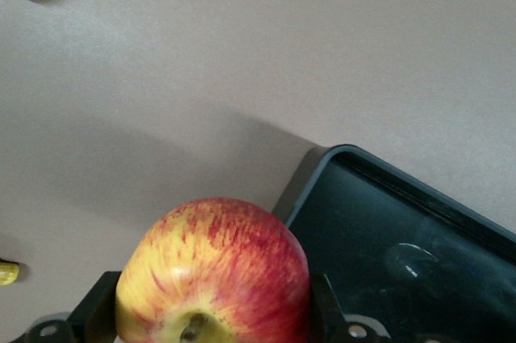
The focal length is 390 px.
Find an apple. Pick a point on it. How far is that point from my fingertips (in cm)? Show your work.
Where the fingertips would meet: at (214, 300), depth ≈ 16.4 cm
Apple: at (213, 286), depth ≈ 12.0 cm
Forward = object depth - fingertip depth = 12.0 - 16.4 = -4.4 cm
Right of the fingertips ≈ 0.3 cm
Down from the fingertips ≈ -2.1 cm
Straight-line distance = √(forward² + right² + down²) = √((-4.4)² + 0.3² + (-2.1)²) = 4.9 cm
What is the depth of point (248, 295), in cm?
11.9
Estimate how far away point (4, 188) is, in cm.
31.7
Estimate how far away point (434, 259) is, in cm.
30.2
